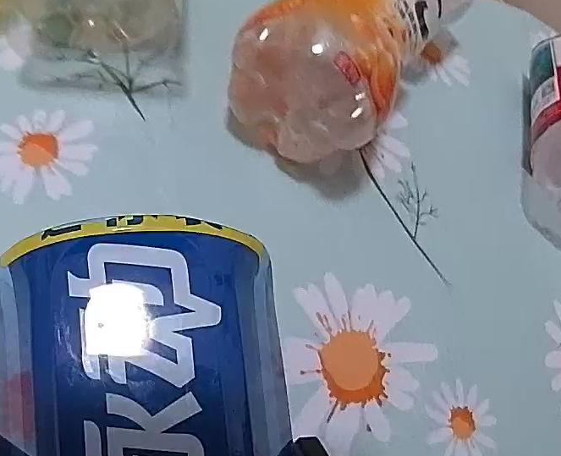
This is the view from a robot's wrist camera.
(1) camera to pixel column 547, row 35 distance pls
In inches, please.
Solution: approximately 14.4 inches
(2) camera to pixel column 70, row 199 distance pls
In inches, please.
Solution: approximately 6.5 inches
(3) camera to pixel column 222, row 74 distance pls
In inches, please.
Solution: approximately 8.4 inches
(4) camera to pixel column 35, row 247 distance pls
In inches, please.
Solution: approximately 3.3 inches
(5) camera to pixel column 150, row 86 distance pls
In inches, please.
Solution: approximately 7.8 inches
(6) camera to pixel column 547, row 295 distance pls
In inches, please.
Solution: approximately 9.0 inches
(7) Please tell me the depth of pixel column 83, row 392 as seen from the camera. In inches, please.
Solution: approximately 2.9 inches
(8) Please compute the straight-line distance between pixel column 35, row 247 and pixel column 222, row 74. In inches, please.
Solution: approximately 5.9 inches
